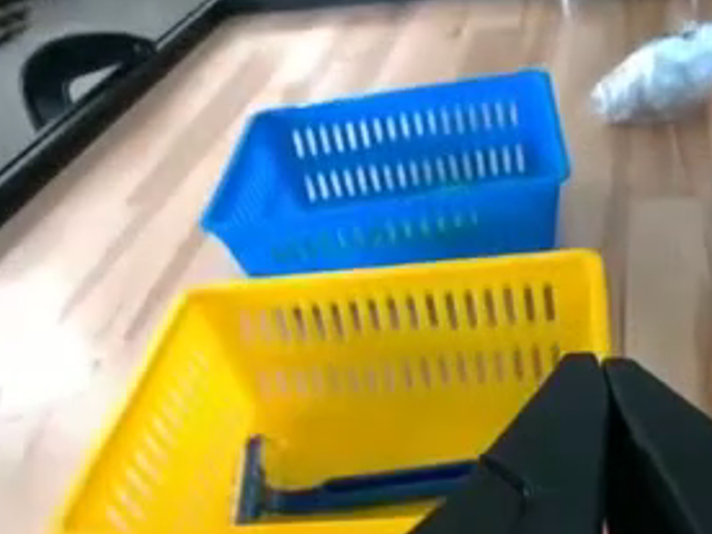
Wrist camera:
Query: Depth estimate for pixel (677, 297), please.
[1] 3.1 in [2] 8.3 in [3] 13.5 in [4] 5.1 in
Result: [3] 13.5 in
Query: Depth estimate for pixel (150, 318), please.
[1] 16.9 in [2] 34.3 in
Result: [1] 16.9 in
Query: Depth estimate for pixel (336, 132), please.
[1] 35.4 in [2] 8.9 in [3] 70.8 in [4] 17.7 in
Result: [4] 17.7 in
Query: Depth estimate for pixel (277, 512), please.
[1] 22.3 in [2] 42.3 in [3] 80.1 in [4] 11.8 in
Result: [4] 11.8 in
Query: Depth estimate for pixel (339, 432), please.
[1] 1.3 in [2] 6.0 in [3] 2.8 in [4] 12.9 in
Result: [4] 12.9 in
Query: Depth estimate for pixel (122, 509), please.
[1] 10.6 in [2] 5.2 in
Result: [1] 10.6 in
